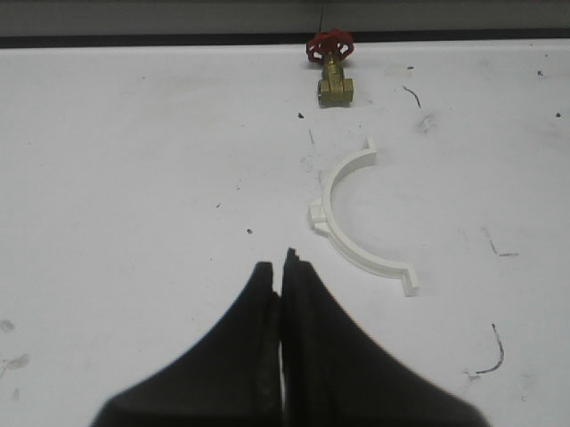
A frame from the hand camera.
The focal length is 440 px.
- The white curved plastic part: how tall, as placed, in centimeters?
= 1.8
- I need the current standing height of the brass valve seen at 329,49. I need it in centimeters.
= 4.4
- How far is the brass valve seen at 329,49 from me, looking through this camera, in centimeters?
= 46.4
